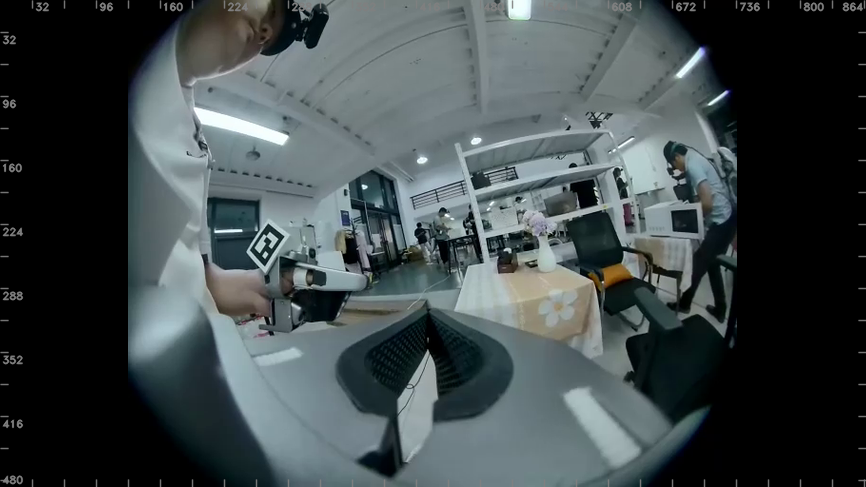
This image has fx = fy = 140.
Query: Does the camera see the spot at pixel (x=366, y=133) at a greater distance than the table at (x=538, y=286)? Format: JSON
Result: {"value": true}
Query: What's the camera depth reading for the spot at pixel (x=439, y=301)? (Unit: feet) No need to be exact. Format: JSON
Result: {"value_ft": 7}
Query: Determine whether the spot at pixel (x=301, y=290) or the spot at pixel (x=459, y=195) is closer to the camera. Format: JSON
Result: {"value": "spot at pixel (x=301, y=290)"}
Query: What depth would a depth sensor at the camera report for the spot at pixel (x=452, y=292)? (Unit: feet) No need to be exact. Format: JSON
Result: {"value_ft": 7}
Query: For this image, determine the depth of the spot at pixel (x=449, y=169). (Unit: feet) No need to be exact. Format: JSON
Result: {"value_ft": 21}
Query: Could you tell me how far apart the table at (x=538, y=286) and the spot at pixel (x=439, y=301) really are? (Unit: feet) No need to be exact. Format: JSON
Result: {"value_ft": 6}
